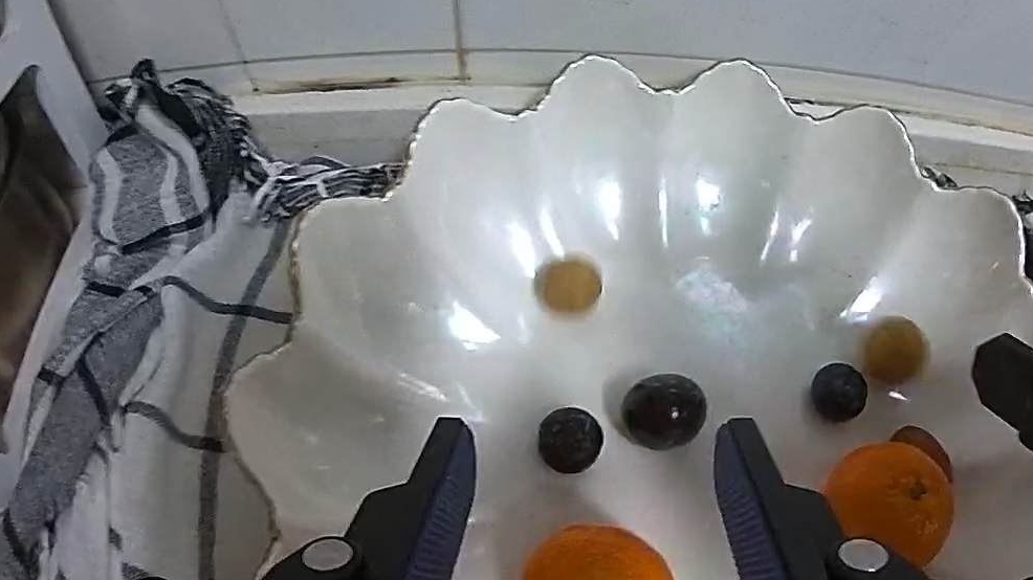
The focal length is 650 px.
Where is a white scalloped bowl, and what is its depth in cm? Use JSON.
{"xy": [749, 231], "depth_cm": 26.4}
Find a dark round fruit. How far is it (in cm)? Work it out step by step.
Pixel: (662, 406)
Edge pixels: (622, 411), (706, 411)
Apparent size = 706 - 622 = 84 px
Physical size ~ 2.8 cm
Distance from the camera = focal length * physical size / apparent size = 650 * 2.8 / 84 = 21.7 cm
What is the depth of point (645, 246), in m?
0.258
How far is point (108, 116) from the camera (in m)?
0.230
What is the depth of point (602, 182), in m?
0.251
